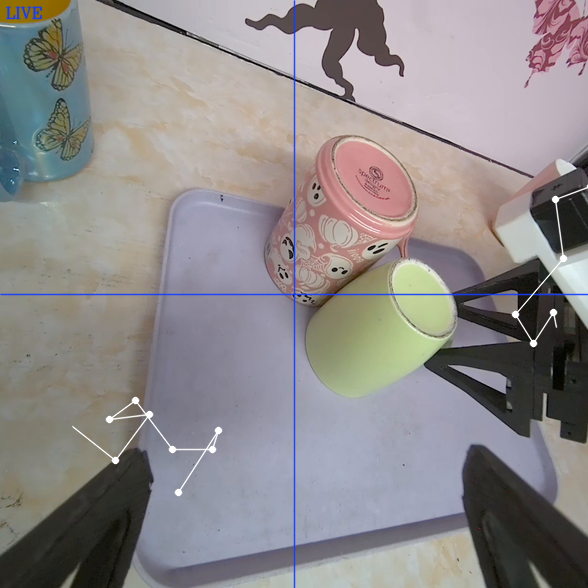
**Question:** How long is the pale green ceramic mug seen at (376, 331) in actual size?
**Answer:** 12cm

